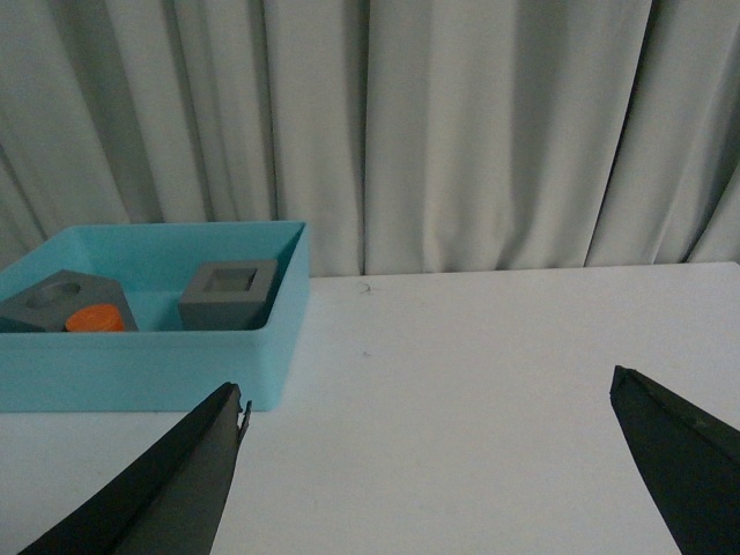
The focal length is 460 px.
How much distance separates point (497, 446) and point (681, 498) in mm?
350

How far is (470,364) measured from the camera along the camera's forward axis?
0.50 metres

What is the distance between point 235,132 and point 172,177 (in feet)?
0.34

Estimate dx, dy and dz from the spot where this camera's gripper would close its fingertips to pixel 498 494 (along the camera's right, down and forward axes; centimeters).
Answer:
(9.6, 14.8, 27.0)

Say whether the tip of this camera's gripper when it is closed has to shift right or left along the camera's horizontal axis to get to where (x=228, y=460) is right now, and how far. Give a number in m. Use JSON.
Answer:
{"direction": "left", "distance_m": 0.036}

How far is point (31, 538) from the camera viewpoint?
346mm

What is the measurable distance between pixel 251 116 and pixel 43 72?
22.7cm

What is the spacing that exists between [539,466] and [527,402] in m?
0.07

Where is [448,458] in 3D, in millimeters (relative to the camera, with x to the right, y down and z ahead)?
(68, 153, 401)

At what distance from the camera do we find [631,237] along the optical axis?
645 mm

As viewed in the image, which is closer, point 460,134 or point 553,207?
point 460,134

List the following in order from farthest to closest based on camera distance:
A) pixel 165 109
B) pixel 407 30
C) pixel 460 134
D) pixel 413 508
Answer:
pixel 460 134
pixel 165 109
pixel 407 30
pixel 413 508

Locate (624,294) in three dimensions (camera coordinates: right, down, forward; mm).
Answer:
(342, 15, 616)

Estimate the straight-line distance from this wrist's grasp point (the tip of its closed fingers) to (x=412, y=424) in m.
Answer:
0.35

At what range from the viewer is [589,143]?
21.96 inches

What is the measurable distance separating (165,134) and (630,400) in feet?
1.86

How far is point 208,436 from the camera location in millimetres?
82

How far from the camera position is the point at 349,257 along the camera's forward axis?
65.8 cm

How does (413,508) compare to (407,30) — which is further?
(407,30)

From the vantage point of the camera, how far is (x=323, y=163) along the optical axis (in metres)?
0.57

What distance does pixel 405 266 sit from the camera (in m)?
0.67

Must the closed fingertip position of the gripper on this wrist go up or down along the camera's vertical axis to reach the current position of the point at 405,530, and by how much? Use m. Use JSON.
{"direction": "down", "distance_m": 0.165}

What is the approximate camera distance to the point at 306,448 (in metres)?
0.41

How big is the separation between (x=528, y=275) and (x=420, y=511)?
1.333 feet

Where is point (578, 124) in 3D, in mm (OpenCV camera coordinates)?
(248, -190, 546)

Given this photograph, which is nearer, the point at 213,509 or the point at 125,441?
the point at 213,509

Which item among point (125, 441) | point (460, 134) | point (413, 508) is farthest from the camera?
point (460, 134)
